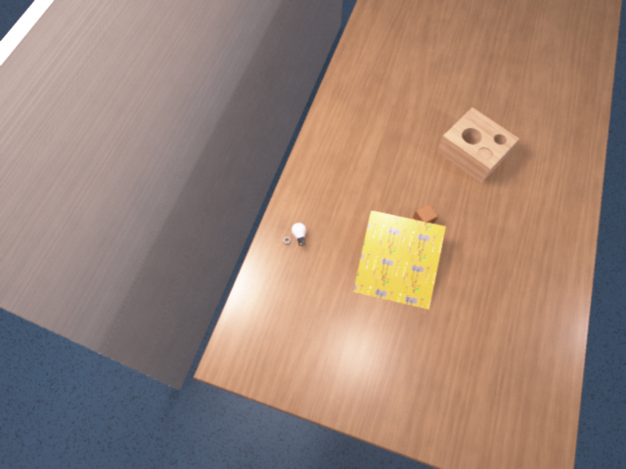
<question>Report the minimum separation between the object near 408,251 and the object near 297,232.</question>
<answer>10.6 cm.</answer>
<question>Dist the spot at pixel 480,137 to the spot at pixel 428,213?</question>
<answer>20.2 cm.</answer>
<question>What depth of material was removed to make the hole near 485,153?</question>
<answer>0.4 cm.</answer>
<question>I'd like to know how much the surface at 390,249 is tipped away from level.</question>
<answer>18°.</answer>
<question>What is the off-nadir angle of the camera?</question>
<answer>25°.</answer>
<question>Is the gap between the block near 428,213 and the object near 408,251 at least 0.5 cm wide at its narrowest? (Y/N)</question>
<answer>Y.</answer>
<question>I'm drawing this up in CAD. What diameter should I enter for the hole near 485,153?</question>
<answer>3.1 cm.</answer>
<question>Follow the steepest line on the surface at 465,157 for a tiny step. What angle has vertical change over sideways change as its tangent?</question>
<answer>89°.</answer>
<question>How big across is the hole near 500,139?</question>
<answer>2.6 cm.</answer>
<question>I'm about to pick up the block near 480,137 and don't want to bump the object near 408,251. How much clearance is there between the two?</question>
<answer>15.6 cm.</answer>
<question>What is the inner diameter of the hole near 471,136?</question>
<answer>4.0 cm.</answer>
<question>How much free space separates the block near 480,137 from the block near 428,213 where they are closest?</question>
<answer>12.8 cm.</answer>
